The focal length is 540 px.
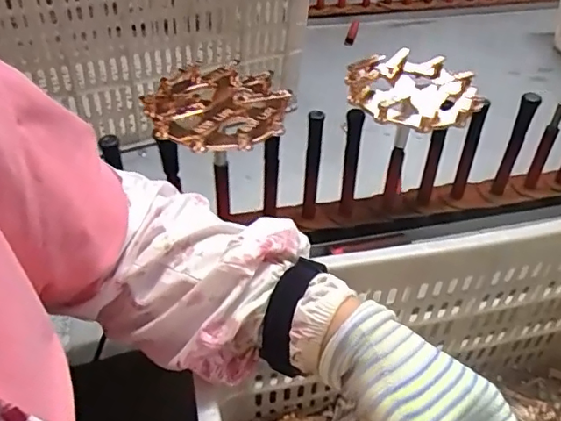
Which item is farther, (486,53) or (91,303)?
(486,53)

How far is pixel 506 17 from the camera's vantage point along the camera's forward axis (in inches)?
49.62

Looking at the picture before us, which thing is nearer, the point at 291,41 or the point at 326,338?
the point at 326,338

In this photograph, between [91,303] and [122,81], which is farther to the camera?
[122,81]

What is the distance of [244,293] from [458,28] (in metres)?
1.035

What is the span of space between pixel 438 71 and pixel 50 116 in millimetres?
437

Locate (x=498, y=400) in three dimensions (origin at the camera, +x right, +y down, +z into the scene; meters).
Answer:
(0.133, 0.116, 0.330)

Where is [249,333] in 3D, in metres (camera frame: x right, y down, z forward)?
(-0.021, 0.084, 0.368)

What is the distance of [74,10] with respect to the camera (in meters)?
0.619

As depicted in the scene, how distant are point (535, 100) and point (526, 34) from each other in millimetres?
701

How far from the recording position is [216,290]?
1.194ft

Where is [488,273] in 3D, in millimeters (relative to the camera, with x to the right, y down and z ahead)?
(205, 62, 534)

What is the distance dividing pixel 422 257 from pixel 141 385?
325 millimetres

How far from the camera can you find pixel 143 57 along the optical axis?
0.703 m

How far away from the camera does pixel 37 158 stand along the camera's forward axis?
29.0 cm

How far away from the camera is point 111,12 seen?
641mm

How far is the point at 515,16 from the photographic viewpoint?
124.8 centimetres

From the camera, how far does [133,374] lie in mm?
580

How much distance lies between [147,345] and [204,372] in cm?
4.9

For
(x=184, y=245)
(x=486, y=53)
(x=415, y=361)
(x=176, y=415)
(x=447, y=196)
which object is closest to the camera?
(x=415, y=361)

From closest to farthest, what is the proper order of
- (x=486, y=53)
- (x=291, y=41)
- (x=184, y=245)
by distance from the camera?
(x=184, y=245) < (x=291, y=41) < (x=486, y=53)

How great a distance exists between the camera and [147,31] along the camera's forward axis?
26.80 inches

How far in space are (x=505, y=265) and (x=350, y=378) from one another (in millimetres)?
270
